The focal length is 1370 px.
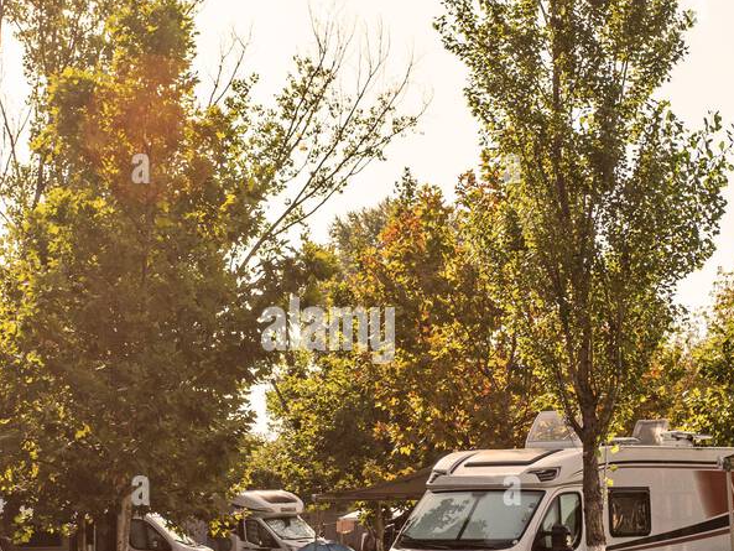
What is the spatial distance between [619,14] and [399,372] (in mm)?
11959

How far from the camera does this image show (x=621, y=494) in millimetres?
17988

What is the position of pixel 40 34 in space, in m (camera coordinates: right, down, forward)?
(-6.75, -4.96, 28.58)

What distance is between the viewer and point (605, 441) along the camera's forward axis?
52.0 feet

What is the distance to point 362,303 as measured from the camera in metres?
30.1

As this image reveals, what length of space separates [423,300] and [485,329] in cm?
218

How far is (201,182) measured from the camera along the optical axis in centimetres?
1864

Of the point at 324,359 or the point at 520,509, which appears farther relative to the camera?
the point at 324,359

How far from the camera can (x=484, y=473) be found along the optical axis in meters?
17.7

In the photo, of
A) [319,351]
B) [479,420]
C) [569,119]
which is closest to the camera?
[569,119]

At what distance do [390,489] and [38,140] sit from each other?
8052mm

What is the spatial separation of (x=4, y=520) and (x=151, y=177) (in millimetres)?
11127

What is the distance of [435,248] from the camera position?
95.2 ft

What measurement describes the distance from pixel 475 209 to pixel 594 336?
2.38 m

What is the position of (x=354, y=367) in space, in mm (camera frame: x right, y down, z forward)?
(-262, 1933, 28818)

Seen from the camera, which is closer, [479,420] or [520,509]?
[520,509]

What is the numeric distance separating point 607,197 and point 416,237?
45.9 ft

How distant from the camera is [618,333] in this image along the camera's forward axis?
15.4 m

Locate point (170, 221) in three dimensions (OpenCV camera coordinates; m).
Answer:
(-2.60, -0.71, 18.15)

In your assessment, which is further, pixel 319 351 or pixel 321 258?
pixel 319 351

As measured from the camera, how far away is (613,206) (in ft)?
51.3

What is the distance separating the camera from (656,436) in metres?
18.9

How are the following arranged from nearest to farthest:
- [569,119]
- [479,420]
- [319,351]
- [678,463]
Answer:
1. [569,119]
2. [678,463]
3. [479,420]
4. [319,351]
